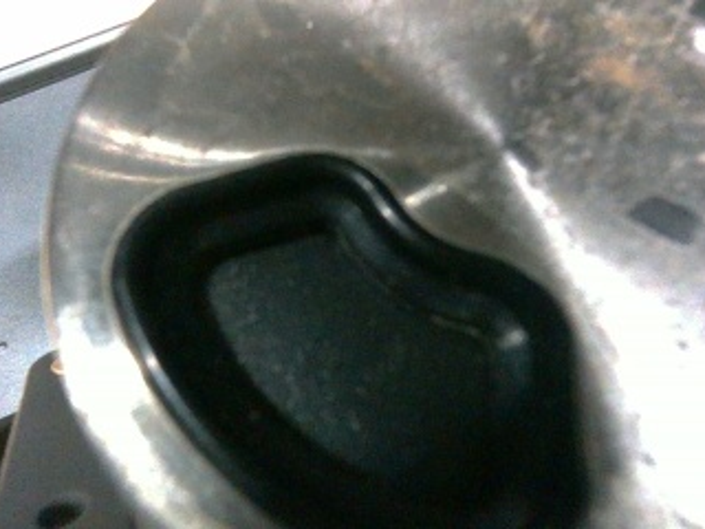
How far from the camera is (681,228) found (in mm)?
174

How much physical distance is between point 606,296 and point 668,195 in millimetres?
55

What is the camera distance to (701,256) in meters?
0.169

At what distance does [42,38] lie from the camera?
211 mm

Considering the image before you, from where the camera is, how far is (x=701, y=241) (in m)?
0.172

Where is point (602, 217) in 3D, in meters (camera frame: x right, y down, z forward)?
(0.091, -0.017, 0.174)

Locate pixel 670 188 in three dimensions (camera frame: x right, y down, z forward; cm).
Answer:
(12.1, -2.9, 18.2)

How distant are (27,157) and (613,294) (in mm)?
224

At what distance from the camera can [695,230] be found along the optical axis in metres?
0.173

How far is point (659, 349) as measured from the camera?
148 millimetres

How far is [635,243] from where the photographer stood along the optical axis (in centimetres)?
17.0

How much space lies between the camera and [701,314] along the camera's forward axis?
15.8 centimetres

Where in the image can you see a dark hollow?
(346, 364)
